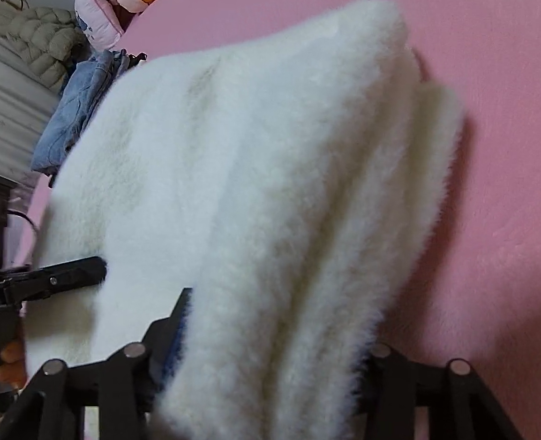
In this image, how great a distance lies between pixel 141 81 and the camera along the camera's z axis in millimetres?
207

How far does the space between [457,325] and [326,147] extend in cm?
8.2

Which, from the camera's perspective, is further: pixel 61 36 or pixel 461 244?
pixel 61 36

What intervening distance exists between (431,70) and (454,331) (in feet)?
0.449

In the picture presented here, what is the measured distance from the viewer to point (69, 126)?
17.95 inches

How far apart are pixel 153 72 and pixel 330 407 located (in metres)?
0.256

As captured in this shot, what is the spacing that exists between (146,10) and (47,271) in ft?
4.180

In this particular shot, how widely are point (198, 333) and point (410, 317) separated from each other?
3.15 inches

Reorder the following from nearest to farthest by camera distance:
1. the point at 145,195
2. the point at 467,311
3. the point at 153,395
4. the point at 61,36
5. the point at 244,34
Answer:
the point at 153,395 < the point at 467,311 < the point at 145,195 < the point at 244,34 < the point at 61,36

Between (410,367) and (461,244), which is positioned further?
(461,244)

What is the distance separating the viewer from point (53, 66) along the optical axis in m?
1.262

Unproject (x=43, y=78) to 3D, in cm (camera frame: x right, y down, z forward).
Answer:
(-149.9, -95.7, 129.2)

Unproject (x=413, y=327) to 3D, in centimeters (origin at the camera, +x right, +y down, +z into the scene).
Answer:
(5.6, 4.1, 9.7)

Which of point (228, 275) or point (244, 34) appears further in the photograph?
point (244, 34)

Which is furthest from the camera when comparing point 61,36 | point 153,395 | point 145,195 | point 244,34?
point 61,36

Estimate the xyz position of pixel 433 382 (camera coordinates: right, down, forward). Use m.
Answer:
(0.049, 0.047, 0.065)

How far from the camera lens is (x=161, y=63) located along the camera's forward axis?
8.35 inches

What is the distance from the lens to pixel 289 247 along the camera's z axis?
2.94 inches

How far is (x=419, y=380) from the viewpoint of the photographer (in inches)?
2.62

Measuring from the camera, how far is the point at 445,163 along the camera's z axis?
0.102 meters

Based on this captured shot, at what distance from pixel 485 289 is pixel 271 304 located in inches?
3.26

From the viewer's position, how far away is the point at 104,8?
85.6 cm

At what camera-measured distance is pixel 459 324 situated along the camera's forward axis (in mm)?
86
